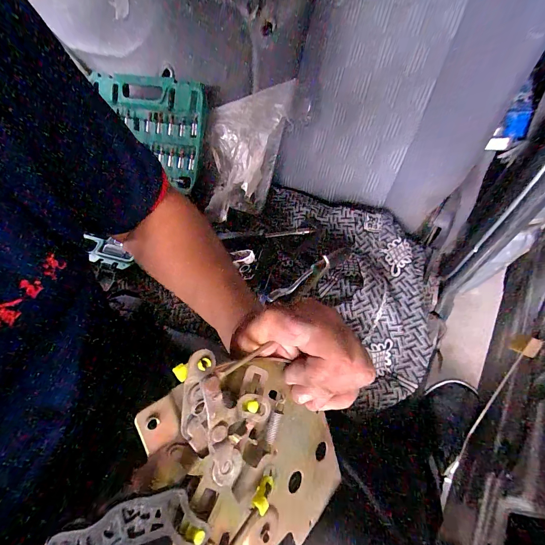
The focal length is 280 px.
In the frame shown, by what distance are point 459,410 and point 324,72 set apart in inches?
27.26

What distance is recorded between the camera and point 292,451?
20.7cm

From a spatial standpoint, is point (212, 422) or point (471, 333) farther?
point (471, 333)

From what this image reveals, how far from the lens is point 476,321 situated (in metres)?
1.328

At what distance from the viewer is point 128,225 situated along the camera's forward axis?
0.310 metres

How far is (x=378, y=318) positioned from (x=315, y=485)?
22.0 cm

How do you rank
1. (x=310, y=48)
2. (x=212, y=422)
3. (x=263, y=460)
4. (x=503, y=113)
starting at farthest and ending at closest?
(x=503, y=113) > (x=310, y=48) > (x=263, y=460) > (x=212, y=422)

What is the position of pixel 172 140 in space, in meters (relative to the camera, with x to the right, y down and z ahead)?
(-0.192, -0.254, 0.538)

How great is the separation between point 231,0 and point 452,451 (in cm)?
89.5

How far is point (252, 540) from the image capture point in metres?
0.178

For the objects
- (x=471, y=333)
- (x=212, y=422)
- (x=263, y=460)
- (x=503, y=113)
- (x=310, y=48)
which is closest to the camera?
(x=212, y=422)

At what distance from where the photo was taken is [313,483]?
0.219 meters

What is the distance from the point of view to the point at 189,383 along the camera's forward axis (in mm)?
156

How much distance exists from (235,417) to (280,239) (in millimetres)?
337

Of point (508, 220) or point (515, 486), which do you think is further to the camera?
point (508, 220)

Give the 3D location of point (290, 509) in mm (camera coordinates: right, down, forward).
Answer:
(13, 170, 201)

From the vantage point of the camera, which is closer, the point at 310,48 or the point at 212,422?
the point at 212,422

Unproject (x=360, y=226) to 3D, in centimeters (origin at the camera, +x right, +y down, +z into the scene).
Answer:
(13.9, -7.3, 44.2)

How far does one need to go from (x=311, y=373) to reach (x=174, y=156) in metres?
0.492

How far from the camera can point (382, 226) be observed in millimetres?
427

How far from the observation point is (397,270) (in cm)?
41.4

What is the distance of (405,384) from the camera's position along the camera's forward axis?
36.5 centimetres

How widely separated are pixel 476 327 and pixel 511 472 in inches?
43.78
